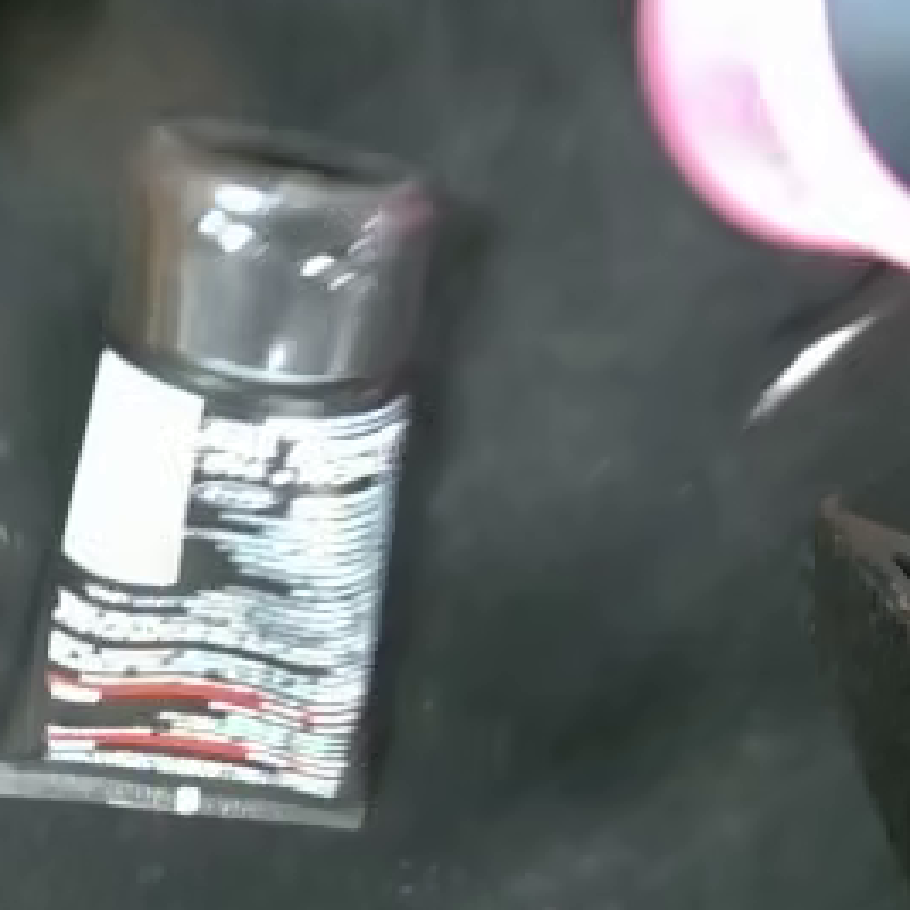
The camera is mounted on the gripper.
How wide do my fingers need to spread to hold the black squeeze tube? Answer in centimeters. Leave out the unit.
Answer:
4.9
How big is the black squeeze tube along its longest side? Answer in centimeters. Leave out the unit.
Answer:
12.9
